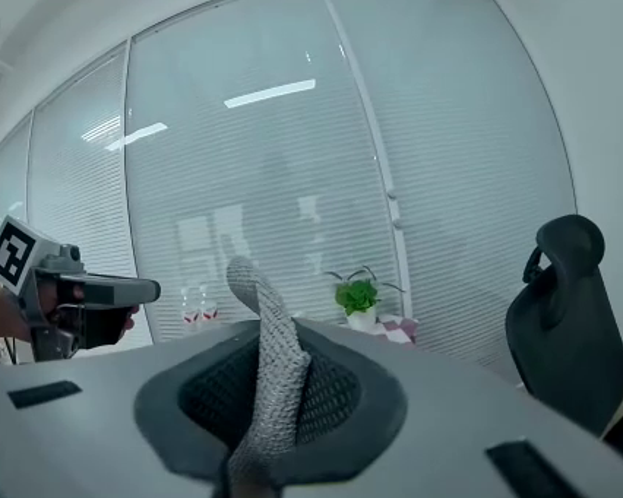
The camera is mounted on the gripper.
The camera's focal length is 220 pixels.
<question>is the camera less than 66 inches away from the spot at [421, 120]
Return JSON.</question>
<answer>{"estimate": true}</answer>
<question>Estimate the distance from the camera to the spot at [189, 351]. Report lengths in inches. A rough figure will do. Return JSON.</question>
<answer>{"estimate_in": 3}</answer>
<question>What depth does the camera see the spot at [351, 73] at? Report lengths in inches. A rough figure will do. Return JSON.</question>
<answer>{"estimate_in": 29}</answer>
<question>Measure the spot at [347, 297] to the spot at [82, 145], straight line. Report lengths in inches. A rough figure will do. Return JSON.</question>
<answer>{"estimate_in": 60}</answer>
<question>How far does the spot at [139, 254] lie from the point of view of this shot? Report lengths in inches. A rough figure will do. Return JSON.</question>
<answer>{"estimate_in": 32}</answer>
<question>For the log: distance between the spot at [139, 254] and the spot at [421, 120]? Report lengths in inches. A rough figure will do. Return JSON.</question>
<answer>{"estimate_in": 53}</answer>
